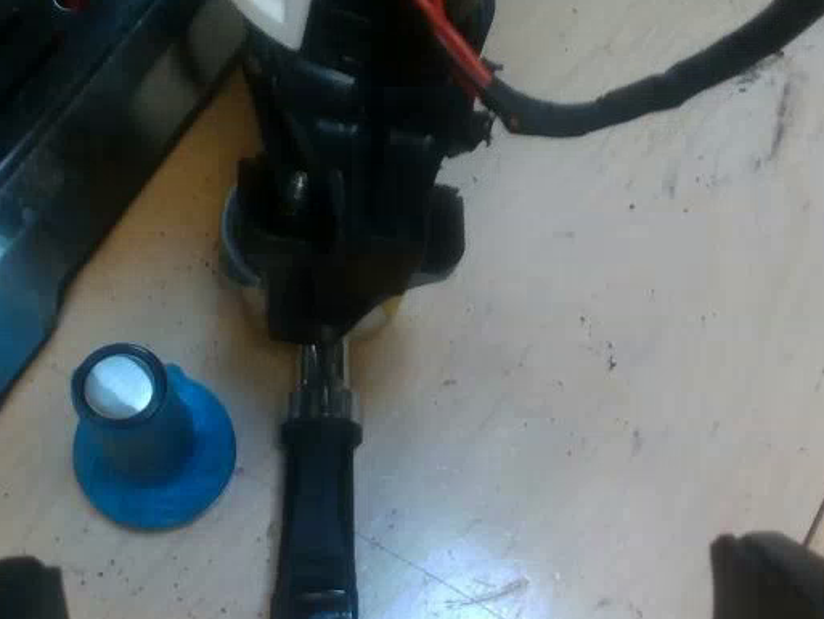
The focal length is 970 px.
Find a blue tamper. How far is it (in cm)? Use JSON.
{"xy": [156, 442], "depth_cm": 26.4}
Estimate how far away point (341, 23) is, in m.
0.211
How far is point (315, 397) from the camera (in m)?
0.297
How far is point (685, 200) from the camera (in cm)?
35.4
